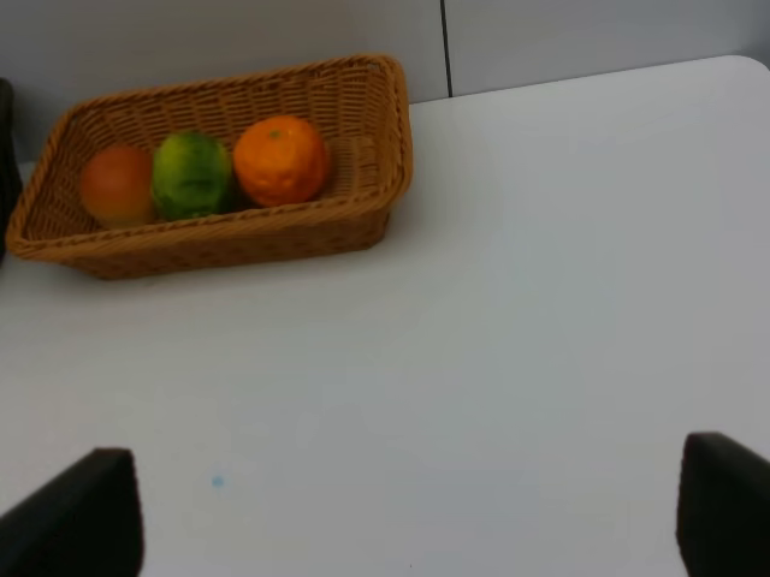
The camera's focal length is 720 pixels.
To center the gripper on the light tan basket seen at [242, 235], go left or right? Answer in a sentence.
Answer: Relative to the gripper, the light tan basket is on the left.
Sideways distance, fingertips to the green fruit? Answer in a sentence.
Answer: The left/right gap between the gripper fingers and the green fruit measures 140 mm to the left.
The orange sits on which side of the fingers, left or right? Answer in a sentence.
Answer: In this image, the orange sits on the gripper's left.
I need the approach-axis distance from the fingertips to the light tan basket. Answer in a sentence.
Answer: For the fingertips to be even with the light tan basket, the arm must advance 371 mm.
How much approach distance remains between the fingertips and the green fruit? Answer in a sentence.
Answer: Along where the gripper points, the separation between its tips and the green fruit is 415 mm.
